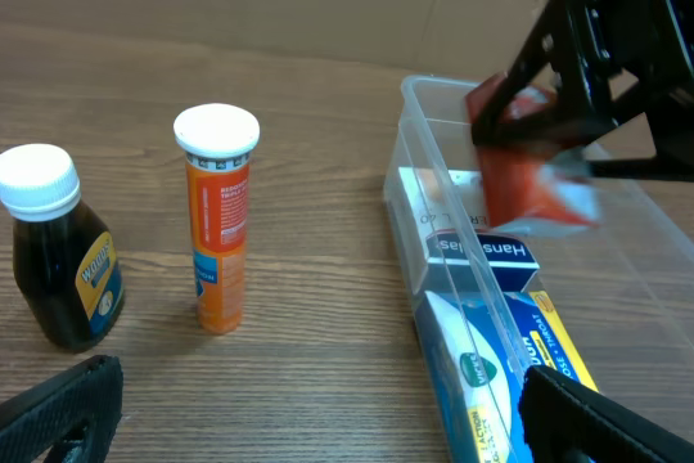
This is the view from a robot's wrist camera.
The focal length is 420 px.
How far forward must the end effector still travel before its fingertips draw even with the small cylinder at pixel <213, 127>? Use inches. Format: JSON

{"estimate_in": 3.8}

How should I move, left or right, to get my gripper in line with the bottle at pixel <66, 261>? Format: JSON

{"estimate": "left"}

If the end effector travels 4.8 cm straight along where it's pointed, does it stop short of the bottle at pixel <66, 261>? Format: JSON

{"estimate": true}

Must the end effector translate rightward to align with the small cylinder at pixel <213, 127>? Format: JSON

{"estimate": false}

